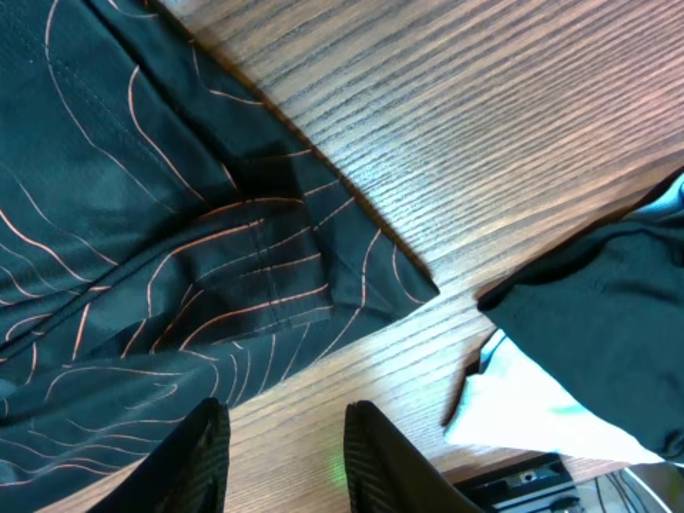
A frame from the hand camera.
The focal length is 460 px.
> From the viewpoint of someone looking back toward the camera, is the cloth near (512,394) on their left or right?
left
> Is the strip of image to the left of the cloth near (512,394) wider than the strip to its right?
yes
